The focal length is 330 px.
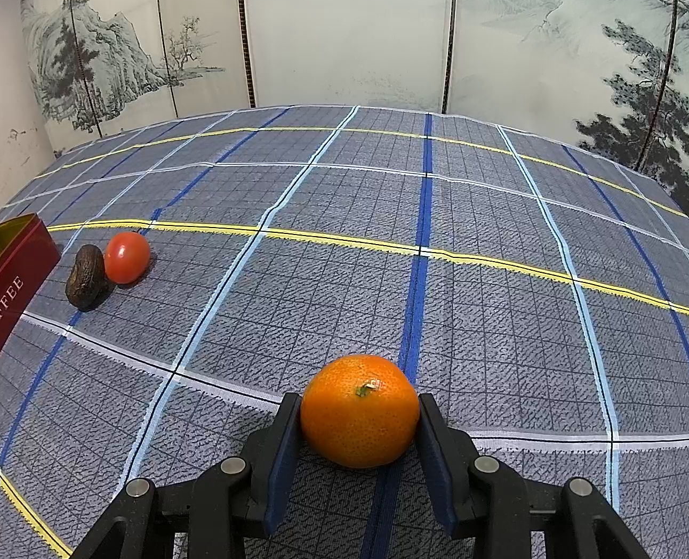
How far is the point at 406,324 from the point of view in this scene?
15.2 centimetres

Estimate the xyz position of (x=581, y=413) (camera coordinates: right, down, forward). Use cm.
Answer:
(10.8, 5.7, 11.1)

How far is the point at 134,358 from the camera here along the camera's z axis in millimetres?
141

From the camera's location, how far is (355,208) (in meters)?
0.228

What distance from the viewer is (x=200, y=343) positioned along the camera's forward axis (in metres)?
0.147

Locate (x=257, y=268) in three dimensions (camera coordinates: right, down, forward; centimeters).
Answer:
(-5.0, -0.7, 18.5)

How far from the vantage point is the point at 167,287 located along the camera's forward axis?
178mm

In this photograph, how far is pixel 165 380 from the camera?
133mm

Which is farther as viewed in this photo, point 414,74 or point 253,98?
point 253,98

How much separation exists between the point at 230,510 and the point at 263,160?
0.303 metres

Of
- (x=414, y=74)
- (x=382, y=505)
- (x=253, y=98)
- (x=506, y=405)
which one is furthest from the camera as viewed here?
(x=253, y=98)

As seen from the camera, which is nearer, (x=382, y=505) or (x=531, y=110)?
(x=382, y=505)

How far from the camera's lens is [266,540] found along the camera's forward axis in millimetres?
84

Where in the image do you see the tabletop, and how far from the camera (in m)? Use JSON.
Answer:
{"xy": [492, 305], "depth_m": 0.159}

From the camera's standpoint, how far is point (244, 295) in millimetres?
170

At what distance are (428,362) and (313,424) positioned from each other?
0.062 metres

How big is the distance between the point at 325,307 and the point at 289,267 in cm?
3.8
